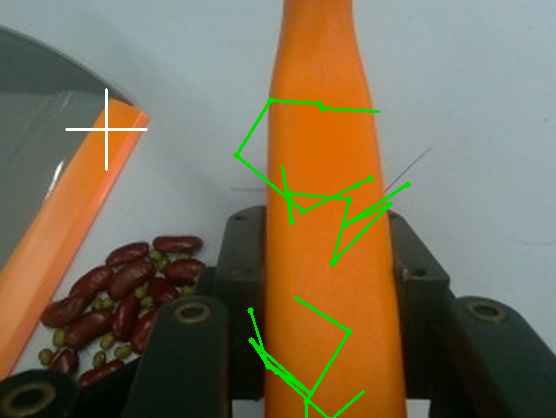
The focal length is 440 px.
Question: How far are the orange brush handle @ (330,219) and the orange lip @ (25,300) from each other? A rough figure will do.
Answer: 115 mm

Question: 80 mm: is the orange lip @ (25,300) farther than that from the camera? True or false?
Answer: true

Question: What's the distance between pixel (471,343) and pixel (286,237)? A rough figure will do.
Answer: 35 mm

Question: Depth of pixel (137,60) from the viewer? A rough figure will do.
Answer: 203 mm

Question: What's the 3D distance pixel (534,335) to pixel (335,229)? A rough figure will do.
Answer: 36 mm

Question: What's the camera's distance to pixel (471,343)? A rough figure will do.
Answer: 64 mm

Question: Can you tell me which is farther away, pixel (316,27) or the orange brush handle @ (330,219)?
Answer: pixel (316,27)

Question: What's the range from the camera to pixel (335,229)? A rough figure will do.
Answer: 83 mm

